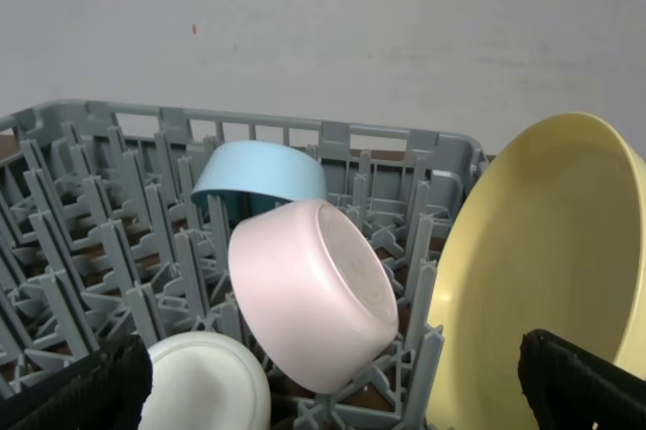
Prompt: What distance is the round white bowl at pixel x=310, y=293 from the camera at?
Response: About 6.9 in

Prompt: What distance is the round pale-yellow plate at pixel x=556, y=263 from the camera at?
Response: About 8.0 in

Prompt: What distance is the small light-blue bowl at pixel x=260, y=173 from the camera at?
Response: About 10.2 in

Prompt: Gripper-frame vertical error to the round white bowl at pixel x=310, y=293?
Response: 1.4 in down

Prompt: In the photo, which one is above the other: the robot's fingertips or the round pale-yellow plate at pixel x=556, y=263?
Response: The round pale-yellow plate at pixel x=556, y=263

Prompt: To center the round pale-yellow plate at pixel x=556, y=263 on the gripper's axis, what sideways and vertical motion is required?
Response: 4.7 in right, 1.5 in down

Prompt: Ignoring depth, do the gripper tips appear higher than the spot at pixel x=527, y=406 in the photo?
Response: Yes

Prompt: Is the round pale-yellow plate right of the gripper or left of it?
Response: Right

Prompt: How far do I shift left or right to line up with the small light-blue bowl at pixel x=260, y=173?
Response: 1.9 in left

